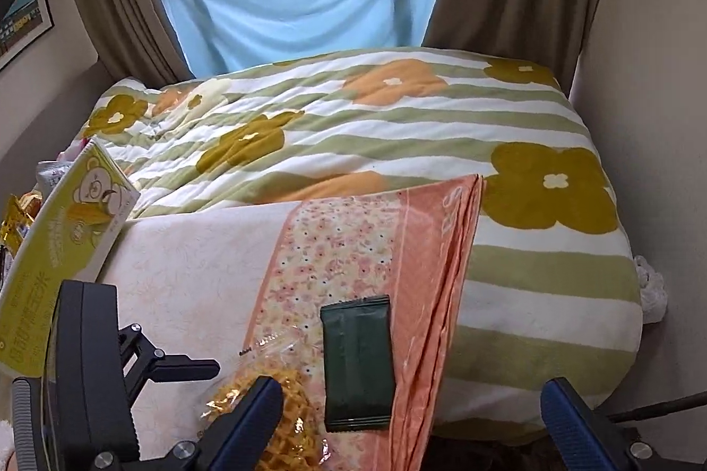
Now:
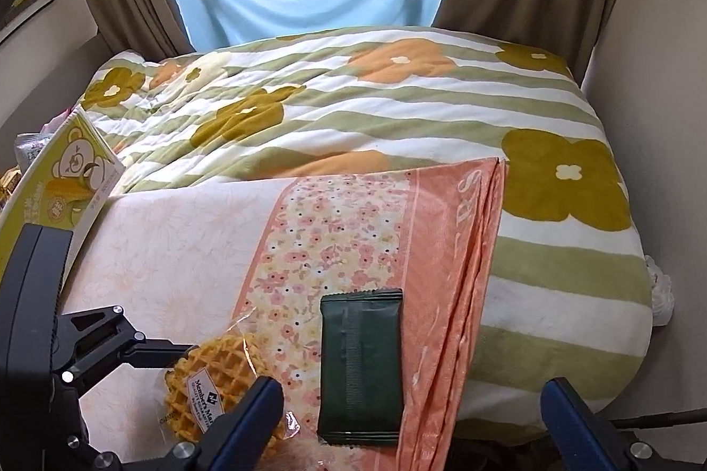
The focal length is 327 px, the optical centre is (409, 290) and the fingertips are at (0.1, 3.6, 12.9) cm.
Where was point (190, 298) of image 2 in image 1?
[211, 309]
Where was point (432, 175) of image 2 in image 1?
[420, 194]
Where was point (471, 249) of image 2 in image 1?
[451, 255]
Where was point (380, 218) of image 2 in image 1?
[376, 233]
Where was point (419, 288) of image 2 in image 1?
[410, 291]
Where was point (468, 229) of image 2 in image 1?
[449, 239]
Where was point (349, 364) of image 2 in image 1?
[347, 360]
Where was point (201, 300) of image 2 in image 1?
[221, 310]
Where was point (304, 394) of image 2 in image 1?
[314, 386]
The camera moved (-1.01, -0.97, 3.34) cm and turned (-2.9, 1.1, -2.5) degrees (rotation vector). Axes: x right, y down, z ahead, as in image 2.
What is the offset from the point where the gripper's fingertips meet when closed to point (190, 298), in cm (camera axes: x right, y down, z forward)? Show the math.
Match in image 1: (211, 309)
Lens distortion: large, but it mostly cancels out here
With the camera's turn undone = (211, 309) rotated by (2.9, -1.1, 2.5) degrees = (202, 284)
Disparity in y = 284 - 298 = -14 px
Pixels from centre = 284 - 290 = -6 px
Depth = (focal length · move down - pixels from centre · move ahead) / disparity = (327 · (-0.97) - (-6) · 3.34) / (-14) = (-317.19 - (-20.04)) / (-14) = -297.15 / (-14) = 21.2 cm
Right of the camera ≈ -17.0 cm
Down from the camera ≈ 0.6 cm
Offset = (right, down, depth) - fingertips = (-17.0, 0.6, 21.2) - (0.1, 3.6, 12.9) = (-17.1, -3.0, 8.3) cm
Between the fingers? no
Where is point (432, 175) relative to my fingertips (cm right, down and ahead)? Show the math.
Match in image 1: (420, 194)
Lens distortion: small
With the camera's turn undone = (420, 194) rotated by (2.9, -1.1, 2.5) degrees = (418, 176)
Disparity in x = 418 - 432 = -14 px
Pixels from centre = 418 - 409 = 9 px
Depth = (focal length · move right - pixels from centre · move ahead) / disparity = (327 · (-1.01) - 9 · 3.34) / (-14) = (-330.27 - 30.06) / (-14) = -360.33 / (-14) = 25.7 cm
Right of the camera ≈ 1.9 cm
Down from the camera ≈ -9.5 cm
Offset = (right, down, depth) - fingertips = (1.9, -9.5, 25.7) - (0.1, 3.6, 12.9) = (1.8, -13.1, 12.8) cm
Between the fingers? no
